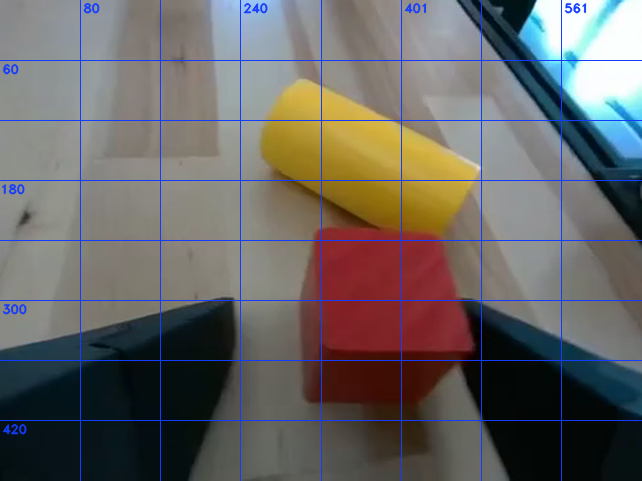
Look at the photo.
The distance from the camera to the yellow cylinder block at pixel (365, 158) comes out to 11.9 cm.
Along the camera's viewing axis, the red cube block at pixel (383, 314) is 8.4 cm out.
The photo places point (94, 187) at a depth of 13.1 cm.
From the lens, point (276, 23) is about 21.1 cm away.
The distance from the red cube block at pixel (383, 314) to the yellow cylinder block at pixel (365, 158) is 5.1 cm.
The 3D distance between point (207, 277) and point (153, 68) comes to 10.3 cm.
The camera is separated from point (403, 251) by 9.5 cm.
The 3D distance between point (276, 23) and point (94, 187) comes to 13.0 cm.
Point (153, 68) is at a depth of 17.3 cm.
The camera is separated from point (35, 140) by 13.9 cm.
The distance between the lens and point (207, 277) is 11.9 cm.
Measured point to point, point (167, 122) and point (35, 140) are 4.4 cm apart.
